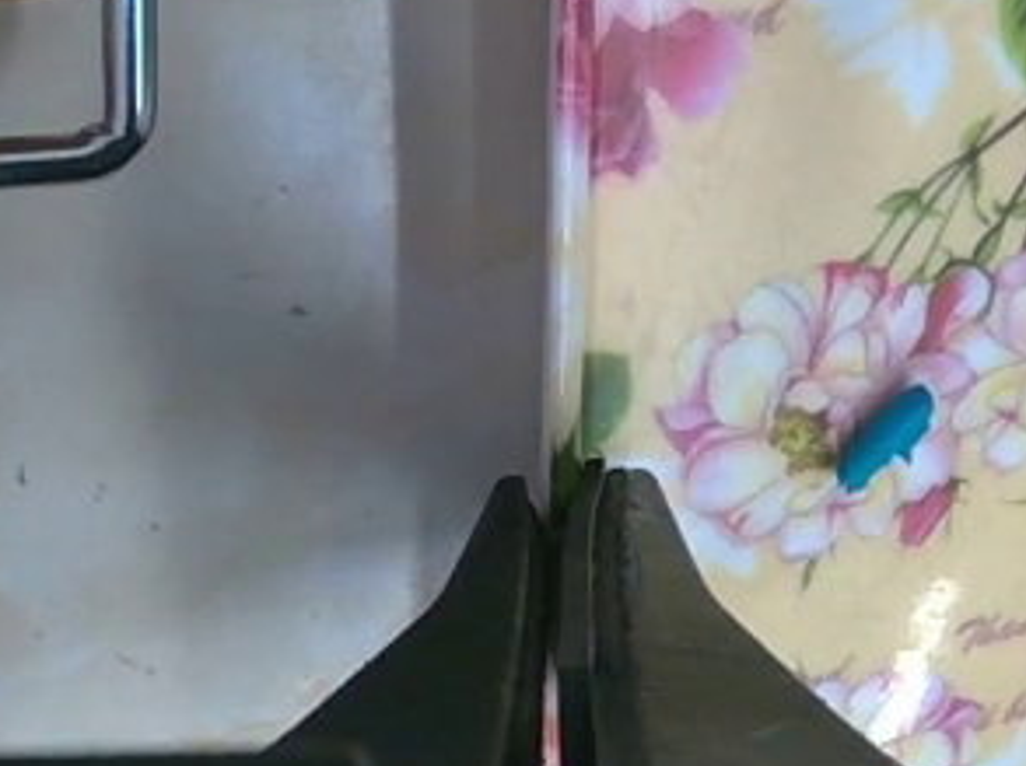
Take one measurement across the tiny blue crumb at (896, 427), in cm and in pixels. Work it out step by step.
True size ~ 1.4 cm
Edge pixels: (842, 482), (931, 393)
Size in pixels = sqrt((931 - 842)**2 + (482 - 393)**2) = 126 px
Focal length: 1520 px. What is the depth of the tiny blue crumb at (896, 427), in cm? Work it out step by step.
Distance = focal length * true size / size in pixels = 1520 * 1.4 / 126 = 16.9 cm
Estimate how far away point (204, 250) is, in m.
0.129
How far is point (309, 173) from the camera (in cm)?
13.0
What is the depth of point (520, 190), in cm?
13.9
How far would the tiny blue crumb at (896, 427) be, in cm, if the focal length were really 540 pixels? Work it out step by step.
Distance = focal length * true size / size in pixels = 540 * 1.4 / 126 = 6.0 cm
